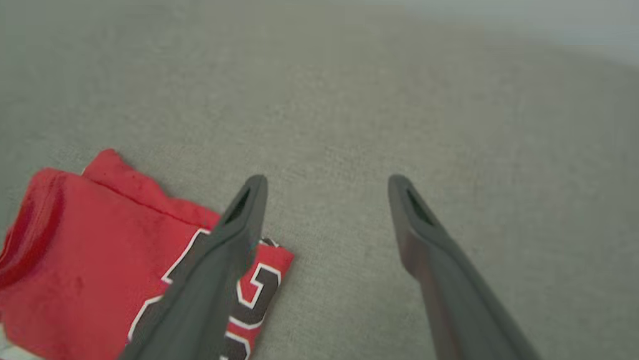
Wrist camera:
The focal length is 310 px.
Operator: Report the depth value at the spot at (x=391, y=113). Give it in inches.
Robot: 11.5
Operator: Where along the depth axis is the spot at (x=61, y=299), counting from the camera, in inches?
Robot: 9.1
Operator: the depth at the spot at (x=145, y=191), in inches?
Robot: 10.2
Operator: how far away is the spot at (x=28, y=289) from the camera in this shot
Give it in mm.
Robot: 235
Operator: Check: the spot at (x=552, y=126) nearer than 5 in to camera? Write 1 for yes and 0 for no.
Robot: 0
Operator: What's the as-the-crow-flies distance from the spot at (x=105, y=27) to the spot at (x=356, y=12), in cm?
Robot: 31.4
